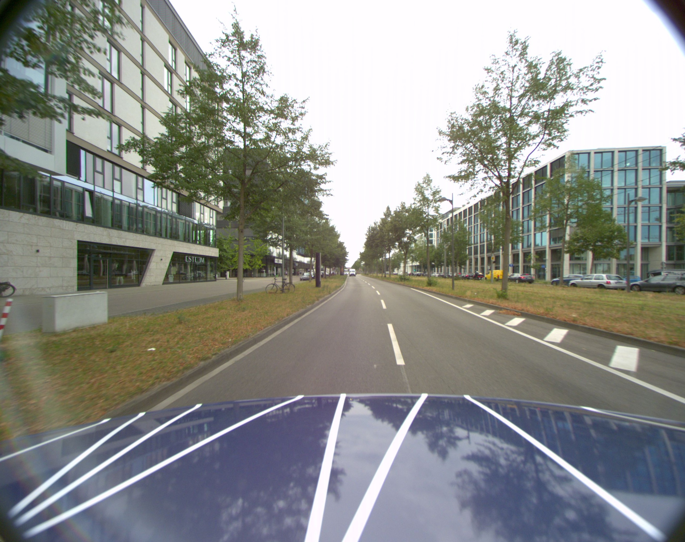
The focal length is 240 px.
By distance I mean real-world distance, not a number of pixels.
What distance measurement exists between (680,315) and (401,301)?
9201 mm

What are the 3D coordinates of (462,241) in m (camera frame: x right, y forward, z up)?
(19.23, 38.99, 5.25)

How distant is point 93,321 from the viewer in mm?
6247

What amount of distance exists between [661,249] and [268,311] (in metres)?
70.5

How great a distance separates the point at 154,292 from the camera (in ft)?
57.4

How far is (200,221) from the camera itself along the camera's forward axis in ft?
96.3

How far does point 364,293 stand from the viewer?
16.9m

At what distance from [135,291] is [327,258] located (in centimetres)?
2752

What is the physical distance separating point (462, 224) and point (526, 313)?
34.3m

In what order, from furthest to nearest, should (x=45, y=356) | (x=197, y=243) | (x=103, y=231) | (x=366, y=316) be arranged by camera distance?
(x=197, y=243) → (x=103, y=231) → (x=366, y=316) → (x=45, y=356)

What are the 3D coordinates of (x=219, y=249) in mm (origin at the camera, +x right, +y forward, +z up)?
(-17822, 34522, 3504)

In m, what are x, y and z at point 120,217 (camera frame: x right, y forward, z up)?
(-21.32, 22.94, 5.37)

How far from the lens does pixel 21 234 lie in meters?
13.2

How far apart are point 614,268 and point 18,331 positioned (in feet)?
232

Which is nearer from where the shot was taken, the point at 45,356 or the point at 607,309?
the point at 45,356

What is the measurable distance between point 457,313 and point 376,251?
4156 centimetres

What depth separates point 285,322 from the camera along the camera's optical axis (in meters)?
7.50

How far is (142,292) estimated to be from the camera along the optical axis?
16925 millimetres

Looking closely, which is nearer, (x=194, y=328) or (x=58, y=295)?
(x=194, y=328)

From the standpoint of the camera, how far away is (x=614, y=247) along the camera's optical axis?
91.0 ft

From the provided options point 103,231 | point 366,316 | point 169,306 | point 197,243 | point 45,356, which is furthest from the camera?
point 197,243

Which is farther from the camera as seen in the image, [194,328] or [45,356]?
[194,328]

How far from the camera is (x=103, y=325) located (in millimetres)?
6479
